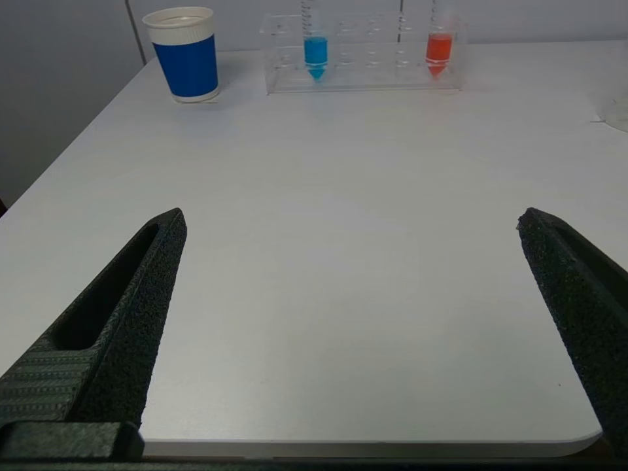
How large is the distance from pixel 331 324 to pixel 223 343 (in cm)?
6.6

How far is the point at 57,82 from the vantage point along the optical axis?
0.745 metres

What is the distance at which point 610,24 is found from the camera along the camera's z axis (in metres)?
0.630

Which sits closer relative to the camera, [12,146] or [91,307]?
[91,307]

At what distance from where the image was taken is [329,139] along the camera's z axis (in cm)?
43.3

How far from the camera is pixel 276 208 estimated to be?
34.9cm

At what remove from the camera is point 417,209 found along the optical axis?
1.115ft

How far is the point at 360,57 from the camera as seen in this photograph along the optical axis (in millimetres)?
574

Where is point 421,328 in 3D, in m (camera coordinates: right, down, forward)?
(0.065, 0.056, 0.253)

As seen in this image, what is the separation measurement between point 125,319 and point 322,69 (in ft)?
1.636

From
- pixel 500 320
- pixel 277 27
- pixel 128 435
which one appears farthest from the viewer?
pixel 277 27

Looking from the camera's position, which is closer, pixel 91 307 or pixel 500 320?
pixel 91 307

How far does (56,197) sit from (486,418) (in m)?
0.381

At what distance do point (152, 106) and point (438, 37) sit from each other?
1.176ft

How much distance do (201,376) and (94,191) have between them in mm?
233

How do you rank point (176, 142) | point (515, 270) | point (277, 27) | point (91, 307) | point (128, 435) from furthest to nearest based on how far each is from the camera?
point (277, 27)
point (176, 142)
point (515, 270)
point (91, 307)
point (128, 435)

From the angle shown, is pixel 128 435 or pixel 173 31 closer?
pixel 128 435

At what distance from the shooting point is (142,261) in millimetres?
96

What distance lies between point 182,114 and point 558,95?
17.60 inches

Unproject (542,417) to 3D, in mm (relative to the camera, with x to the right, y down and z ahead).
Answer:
(115, 91, 209)

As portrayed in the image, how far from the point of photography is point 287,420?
0.707 ft

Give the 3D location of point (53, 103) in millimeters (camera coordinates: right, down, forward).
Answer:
(-479, -243, 775)

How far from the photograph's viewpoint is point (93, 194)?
0.378 meters
